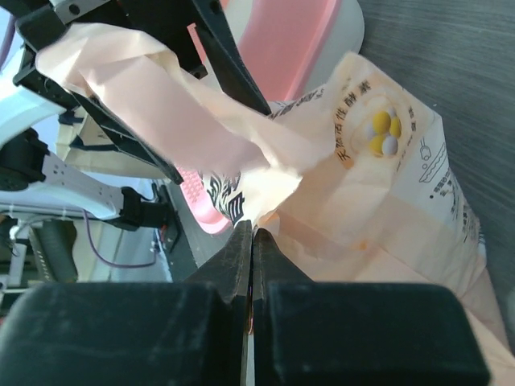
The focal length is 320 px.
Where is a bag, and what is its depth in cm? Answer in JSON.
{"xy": [344, 173], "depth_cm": 14.3}
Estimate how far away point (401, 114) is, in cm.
14.7
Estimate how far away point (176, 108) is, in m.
0.145
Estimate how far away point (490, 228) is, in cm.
23.3
